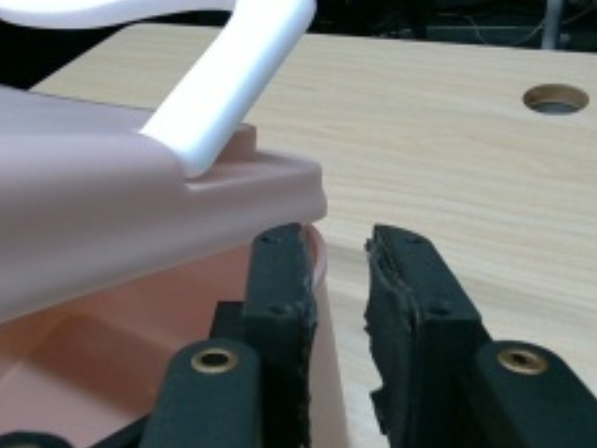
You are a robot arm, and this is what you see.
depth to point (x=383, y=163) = 43.9 cm.
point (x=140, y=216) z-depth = 9.7 cm.
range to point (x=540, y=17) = 193.4 cm.
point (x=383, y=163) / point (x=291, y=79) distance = 17.4 cm.
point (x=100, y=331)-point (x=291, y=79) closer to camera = Point (x=100, y=331).
